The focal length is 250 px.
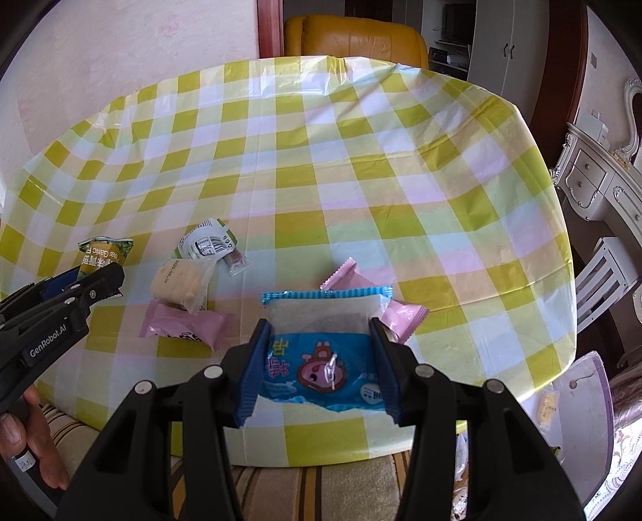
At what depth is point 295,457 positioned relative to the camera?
0.131 m

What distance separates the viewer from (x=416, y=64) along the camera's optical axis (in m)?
0.974

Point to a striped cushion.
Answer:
(321, 489)

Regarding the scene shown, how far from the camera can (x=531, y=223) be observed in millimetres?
211

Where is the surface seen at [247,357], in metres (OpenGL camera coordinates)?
(-0.028, -0.036, -0.087)

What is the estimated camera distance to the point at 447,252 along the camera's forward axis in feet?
0.800

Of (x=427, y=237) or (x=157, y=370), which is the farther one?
(x=427, y=237)

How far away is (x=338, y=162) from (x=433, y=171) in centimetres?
14.3

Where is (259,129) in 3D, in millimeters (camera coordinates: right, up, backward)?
(-113, 251, -403)

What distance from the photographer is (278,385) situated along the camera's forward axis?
99 millimetres

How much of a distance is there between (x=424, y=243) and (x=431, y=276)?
0.143ft

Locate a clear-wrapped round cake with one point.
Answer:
(180, 282)

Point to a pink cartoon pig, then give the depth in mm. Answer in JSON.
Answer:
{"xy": [321, 353], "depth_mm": 101}

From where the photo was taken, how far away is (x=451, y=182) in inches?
11.63

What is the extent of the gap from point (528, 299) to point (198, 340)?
1.102 feet

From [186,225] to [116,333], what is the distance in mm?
157

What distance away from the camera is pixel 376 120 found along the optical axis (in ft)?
1.244

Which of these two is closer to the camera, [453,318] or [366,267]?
[453,318]

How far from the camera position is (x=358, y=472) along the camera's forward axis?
121 mm

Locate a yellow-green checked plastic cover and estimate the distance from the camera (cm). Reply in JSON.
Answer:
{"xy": [361, 160], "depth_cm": 34.4}

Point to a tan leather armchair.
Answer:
(356,36)

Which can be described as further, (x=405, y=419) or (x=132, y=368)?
(x=132, y=368)
